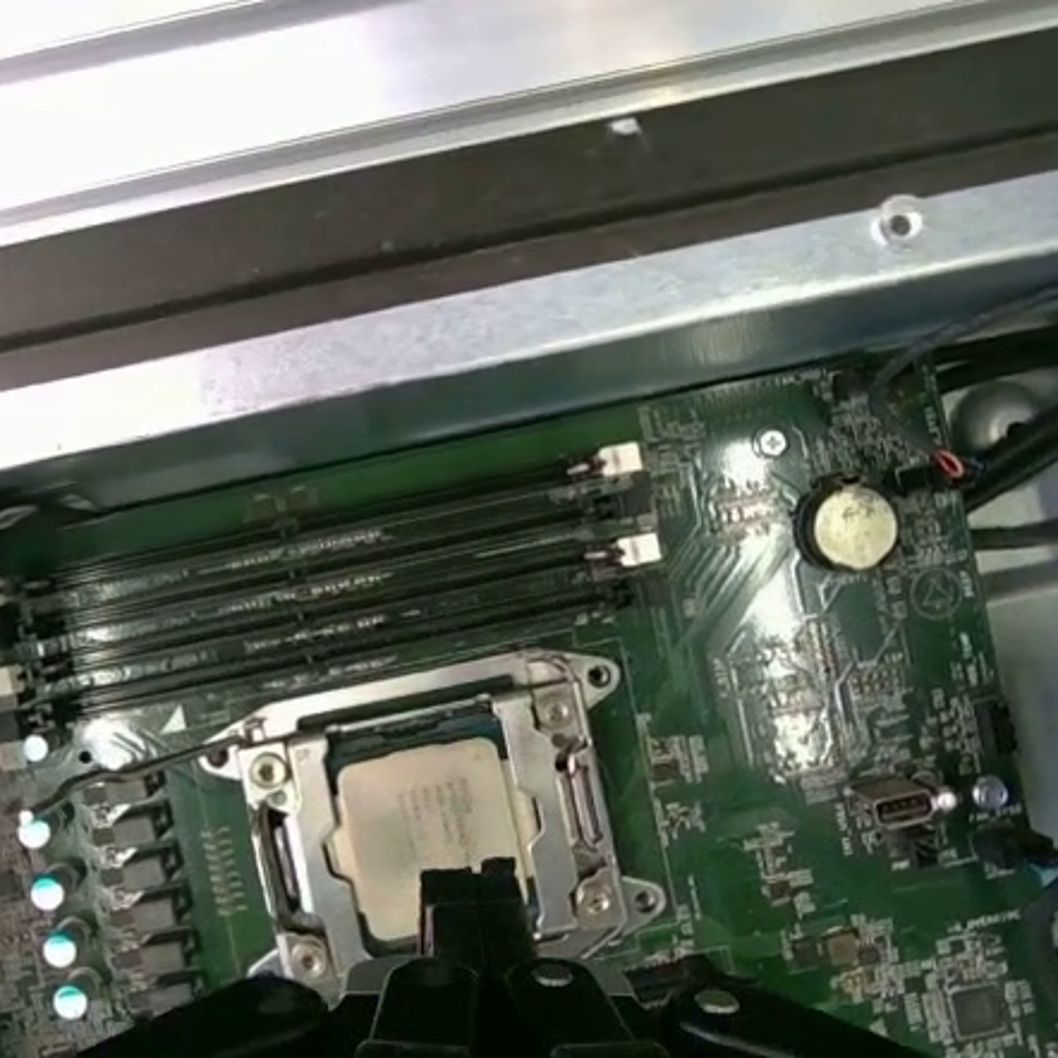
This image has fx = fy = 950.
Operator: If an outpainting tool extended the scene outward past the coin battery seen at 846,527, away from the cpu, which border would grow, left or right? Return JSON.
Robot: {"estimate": "right"}
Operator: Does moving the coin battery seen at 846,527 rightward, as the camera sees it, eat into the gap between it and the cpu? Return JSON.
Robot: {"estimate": "no"}
